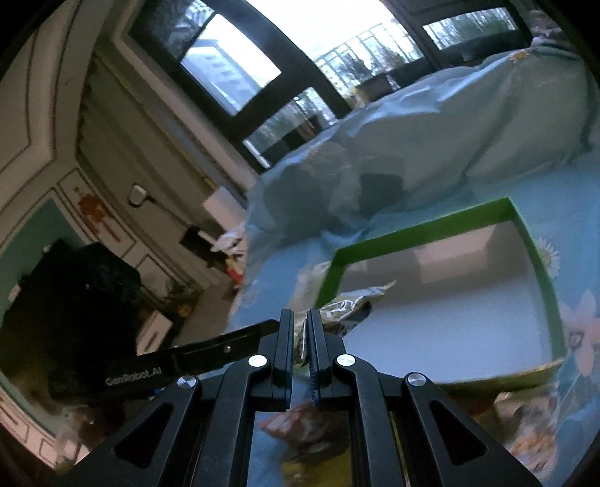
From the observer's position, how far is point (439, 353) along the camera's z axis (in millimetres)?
196

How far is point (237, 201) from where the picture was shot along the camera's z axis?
124.1 cm

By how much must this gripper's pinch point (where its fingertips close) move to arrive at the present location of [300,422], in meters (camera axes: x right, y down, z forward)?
(0.001, 0.133, 0.063)

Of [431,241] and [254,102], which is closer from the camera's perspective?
[431,241]

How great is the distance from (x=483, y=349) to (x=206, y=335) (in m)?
1.726

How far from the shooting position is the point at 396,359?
0.228m

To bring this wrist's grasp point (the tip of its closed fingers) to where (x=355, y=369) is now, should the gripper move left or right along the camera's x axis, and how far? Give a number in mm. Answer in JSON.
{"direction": "right", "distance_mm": 19}

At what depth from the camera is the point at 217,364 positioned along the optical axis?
111 millimetres

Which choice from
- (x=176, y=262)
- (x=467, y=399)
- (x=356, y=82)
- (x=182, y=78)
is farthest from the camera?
(x=176, y=262)

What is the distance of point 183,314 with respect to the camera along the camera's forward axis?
2.074 m

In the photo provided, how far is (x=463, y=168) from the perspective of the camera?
1.141 feet

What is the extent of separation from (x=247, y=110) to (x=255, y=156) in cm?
31.7

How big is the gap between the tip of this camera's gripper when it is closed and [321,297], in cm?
17.7

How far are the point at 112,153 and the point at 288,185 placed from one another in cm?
181.2

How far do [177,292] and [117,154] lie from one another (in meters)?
1.513

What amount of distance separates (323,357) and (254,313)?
448 millimetres

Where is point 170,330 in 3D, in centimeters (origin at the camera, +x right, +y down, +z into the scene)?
(-123.5, 71.7, 189.8)

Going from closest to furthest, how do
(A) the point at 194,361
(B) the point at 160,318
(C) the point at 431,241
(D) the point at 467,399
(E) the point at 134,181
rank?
1. (A) the point at 194,361
2. (D) the point at 467,399
3. (C) the point at 431,241
4. (E) the point at 134,181
5. (B) the point at 160,318

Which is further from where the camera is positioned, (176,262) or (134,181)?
(176,262)

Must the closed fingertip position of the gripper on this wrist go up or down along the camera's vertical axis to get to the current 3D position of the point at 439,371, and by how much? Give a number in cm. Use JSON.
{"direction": "down", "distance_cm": 8.1}

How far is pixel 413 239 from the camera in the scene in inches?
11.16

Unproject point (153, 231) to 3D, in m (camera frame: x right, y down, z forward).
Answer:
(-1.380, -0.236, 1.886)

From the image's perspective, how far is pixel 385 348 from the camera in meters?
0.249

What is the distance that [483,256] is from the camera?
0.763ft

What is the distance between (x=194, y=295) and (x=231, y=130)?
1.767 meters

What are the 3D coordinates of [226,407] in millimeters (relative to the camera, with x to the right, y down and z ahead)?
(-21, 43, 53)
